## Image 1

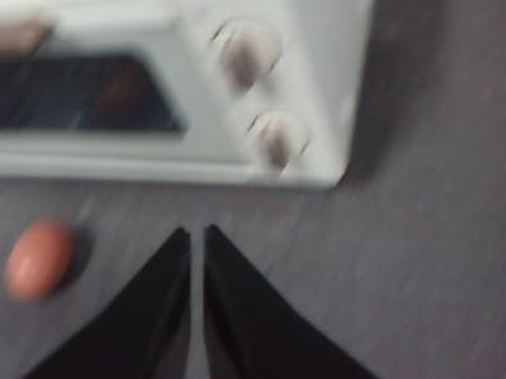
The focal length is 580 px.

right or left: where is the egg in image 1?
left
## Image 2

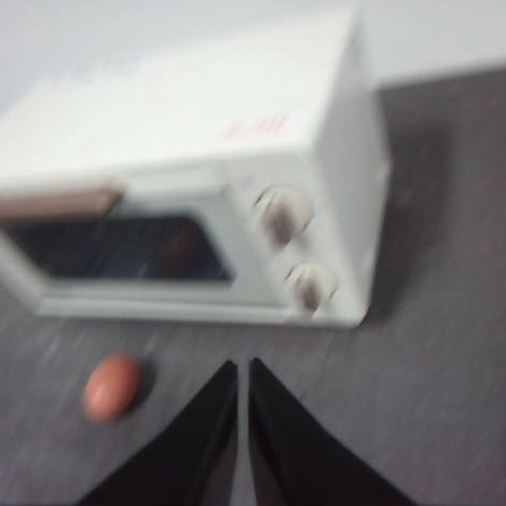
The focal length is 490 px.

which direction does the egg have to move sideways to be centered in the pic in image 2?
right
